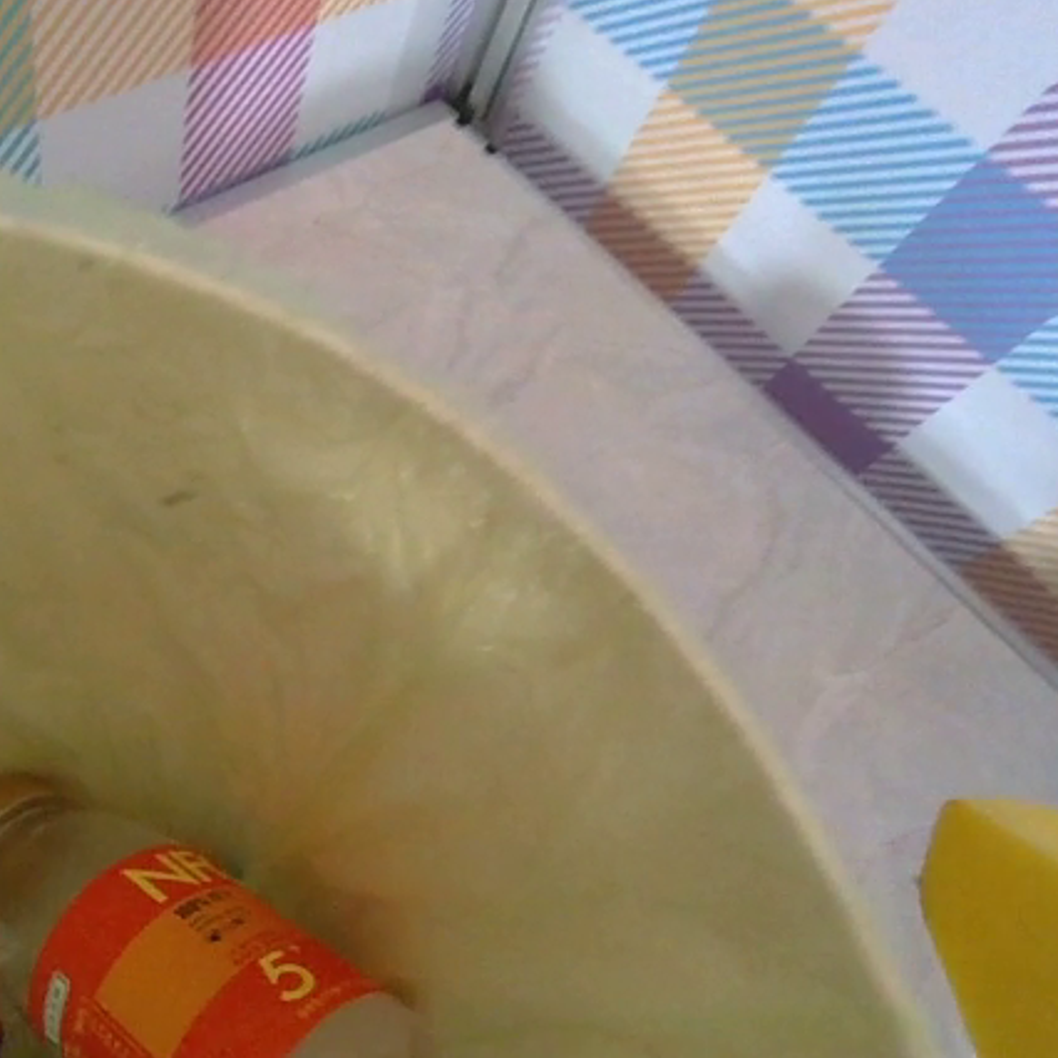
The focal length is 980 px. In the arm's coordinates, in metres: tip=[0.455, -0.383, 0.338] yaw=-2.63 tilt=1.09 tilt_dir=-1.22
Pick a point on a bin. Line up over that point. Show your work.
Bin: pixel (269, 560)
Spot straight below the gripper: (228, 1027)
Gap right in the image ≈ -0.012 m (measured parallel to the ground, though from here the point appears right of the landing spot)
Gap up in the image ≈ 0.063 m
Image right, in the arm's axes = (cos(yaw), sin(yaw)) = (cos(-2.63), sin(-2.63)) = (-0.872, -0.490)
Image up, in the arm's axes = (-sin(yaw), cos(yaw)) = (0.490, -0.872)
Move = gap right × image right + gap up × image up = -0.012 × (-0.872, -0.490) + 0.063 × (0.490, -0.872) = (0.041, -0.049) m
Target = tip + move = (0.455, -0.383) + (0.041, -0.049) = (0.496, -0.432) m
Distance to move = √(0.041² + (-0.049)²) = 0.064 m
Lined up before moving (within 0.02 m)? 0.064 ≥ 0.02, so no
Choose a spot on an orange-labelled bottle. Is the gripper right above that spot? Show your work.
Orange-labelled bottle: pixel (180, 979)
Spot straight below the gripper: (228, 1027)
Gap right in the image ≈ -0.010 m
Gap up in the image ≈ 0.010 m
Image right, in the arm's axes = (cos(yaw), sin(yaw)) = (cos(-2.63), sin(-2.63)) = (-0.872, -0.490)
Image up, in the arm's axes = (-sin(yaw), cos(yaw)) = (0.490, -0.872)
Move = gap right × image right + gap up × image up = -0.010 × (-0.872, -0.490) + 0.010 × (0.490, -0.872) = (0.014, -0.004) m
Target = tip + move = (0.455, -0.383) + (0.014, -0.004) = (0.469, -0.387) m
Distance to move = √(0.014² + (-0.004)²) = 0.015 m
Lined up (within 0.02 m)? 0.015 < 0.02, so yes
